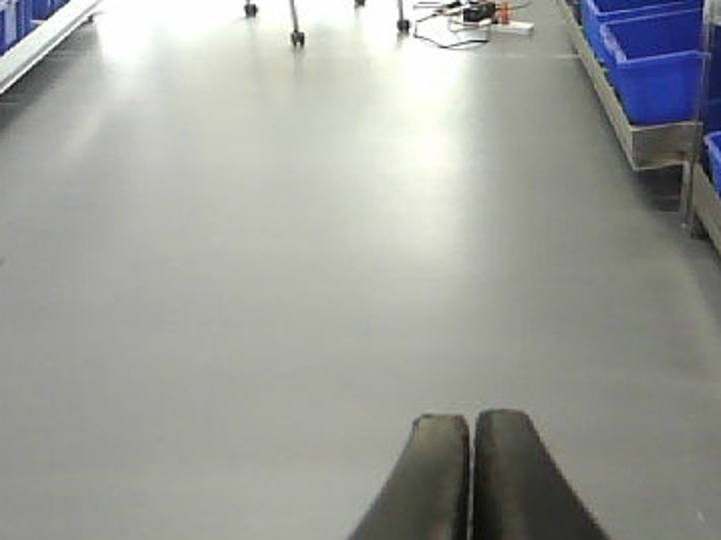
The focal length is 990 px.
* **3D dist the point at [619, 97] to the point at [75, 85]:** 6.2 ft.
* **the point at [321, 33] depth estimate:** 13.0 ft.
* **nearer item, the point at [228, 41] vs the point at [530, 363]:** The point at [530, 363].
* **the point at [619, 97] observed depth:** 8.1 ft.
* **real distance the point at [665, 262] to the point at [587, 315]:** 0.9 ft.
